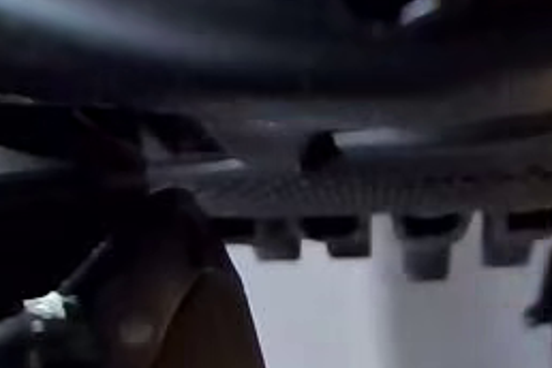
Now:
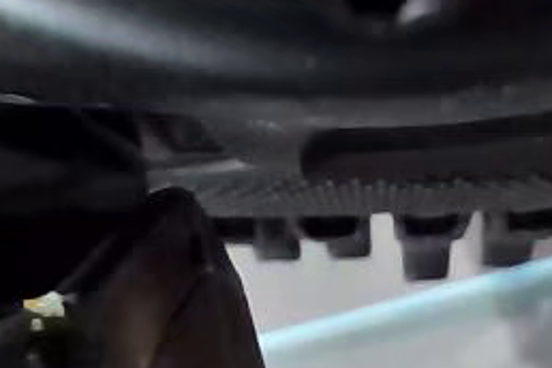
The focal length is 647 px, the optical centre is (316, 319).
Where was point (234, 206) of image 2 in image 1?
on the gripper
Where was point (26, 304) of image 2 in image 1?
on the gripper
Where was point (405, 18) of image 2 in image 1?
on the gripper
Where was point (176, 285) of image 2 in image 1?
on the gripper
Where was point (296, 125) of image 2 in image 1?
on the gripper
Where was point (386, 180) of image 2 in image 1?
on the gripper
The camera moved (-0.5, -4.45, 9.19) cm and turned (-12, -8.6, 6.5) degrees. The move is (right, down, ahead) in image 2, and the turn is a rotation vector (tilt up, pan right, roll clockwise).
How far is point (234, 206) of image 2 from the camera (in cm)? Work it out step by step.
In image 1: it moves with the camera, so can't triangulate
Estimated depth ≈ 8.5 cm
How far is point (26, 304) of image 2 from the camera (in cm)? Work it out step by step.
In image 1: it moves with the camera, so can't triangulate
Estimated depth ≈ 5.8 cm
